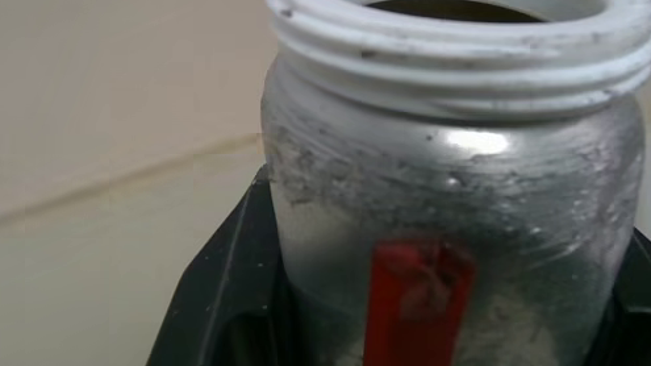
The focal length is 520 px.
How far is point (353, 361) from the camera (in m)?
0.060
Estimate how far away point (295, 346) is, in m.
0.065
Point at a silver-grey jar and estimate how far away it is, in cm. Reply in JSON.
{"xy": [491, 136], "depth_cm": 5.2}
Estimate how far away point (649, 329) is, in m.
0.060
